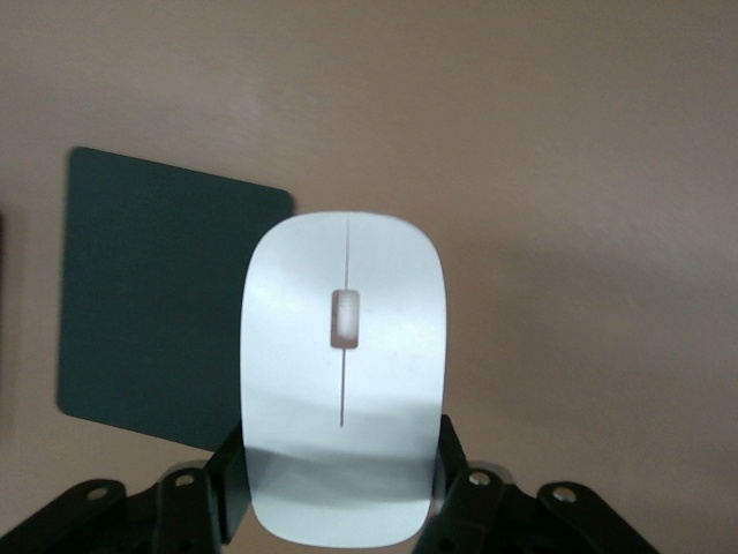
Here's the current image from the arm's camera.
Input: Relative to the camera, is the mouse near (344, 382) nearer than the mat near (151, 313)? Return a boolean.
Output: True
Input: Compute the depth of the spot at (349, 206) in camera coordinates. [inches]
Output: 11.8 in.
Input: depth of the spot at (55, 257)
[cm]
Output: 32.2 cm.
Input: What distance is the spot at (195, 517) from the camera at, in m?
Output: 0.092 m.
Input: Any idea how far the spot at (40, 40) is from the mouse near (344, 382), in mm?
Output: 324 mm.
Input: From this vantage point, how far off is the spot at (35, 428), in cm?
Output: 35.5 cm.
